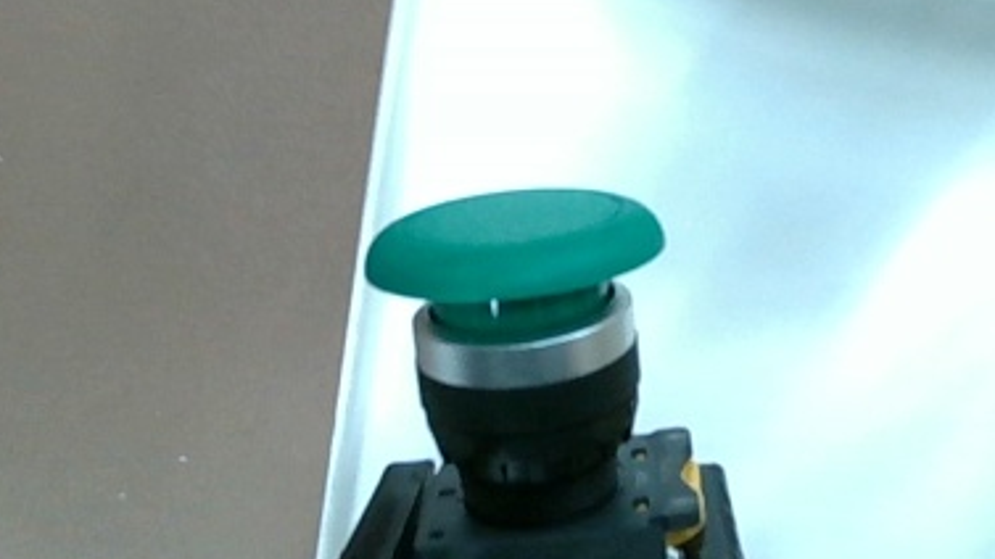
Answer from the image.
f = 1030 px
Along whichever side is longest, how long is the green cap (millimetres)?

34

